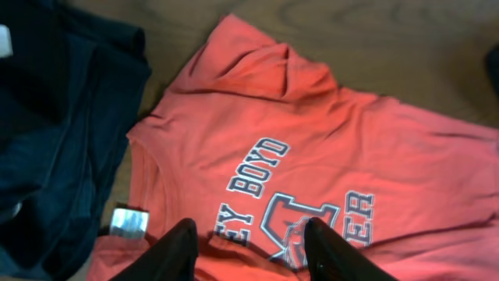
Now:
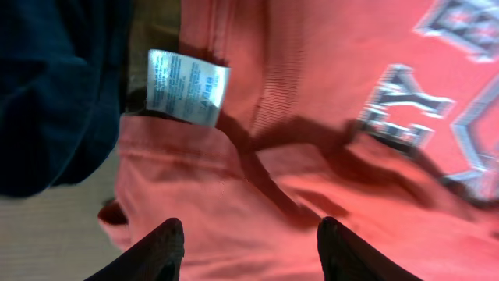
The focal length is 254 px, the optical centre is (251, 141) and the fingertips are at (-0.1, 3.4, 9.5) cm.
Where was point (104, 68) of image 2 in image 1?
[96, 218]
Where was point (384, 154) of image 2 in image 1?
[227, 244]
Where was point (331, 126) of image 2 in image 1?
[201, 235]
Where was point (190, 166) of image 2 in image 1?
[130, 255]
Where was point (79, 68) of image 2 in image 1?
[86, 219]
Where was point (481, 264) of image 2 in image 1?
out of view
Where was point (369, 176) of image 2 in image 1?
[221, 255]
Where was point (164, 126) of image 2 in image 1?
[117, 242]
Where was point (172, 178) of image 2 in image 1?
[120, 262]
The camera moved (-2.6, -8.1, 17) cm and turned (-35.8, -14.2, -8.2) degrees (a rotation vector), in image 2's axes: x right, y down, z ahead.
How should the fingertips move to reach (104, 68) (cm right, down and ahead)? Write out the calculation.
Match in image 1: (96, 218)
Lens distortion: small
Without the rotation = (96, 218) rotated by (35.8, 14.2, 8.2) degrees = (173, 37)
Disparity in x = 173 − 104 = 69 px
Pixels from centre = 173 − 251 = -78 px
Depth = (focal length × move right − pixels from centre × move ahead) / disparity = (254 × (-2.6) − (-78) × 17) / 69 = (-660.4 − (-1326)) / 69 = 665.6 / 69 = 9.6 cm
Right of the camera = (x − centre x) × depth / focal length = (104 − 251) × 9.6 / 254 = -5.6 cm
Down from the camera = (y − centre y) × depth / focal length = (68 − 141) × 9.6 / 254 = -2.8 cm
Offset = (right, down, depth) − fingertips = (-5.6, -2.8, 9.6) − (-0.1, 3.4, 9.5) = (-5.5, -6.2, 0.1) cm
Between the fingers? no
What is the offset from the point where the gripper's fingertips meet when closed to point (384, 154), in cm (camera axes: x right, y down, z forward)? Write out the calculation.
Match in image 1: (227, 244)
Lens distortion: small
Without the rotation = (227, 244) rotated by (35.8, 14.2, 8.2) degrees = (289, 79)
Disparity in x = 289 − 384 = -95 px
Pixels from centre = 289 − 251 = 38 px
Depth = (focal length × move right − pixels from centre × move ahead) / disparity = (254 × (-2.6) − 38 × 17) / (-95) = (-660.4 − 646) / (-95) = -1306.4 / (-95) = 13.8 cm
Right of the camera = (x − centre x) × depth / focal length = (384 − 251) × 13.8 / 254 = 7.2 cm
Down from the camera = (y − centre y) × depth / focal length = (154 − 141) × 13.8 / 254 = 0.7 cm
Offset = (right, down, depth) − fingertips = (7.2, 0.7, 13.8) − (-0.1, 3.4, 9.5) = (7.3, -2.7, 4.3) cm
Between the fingers? no
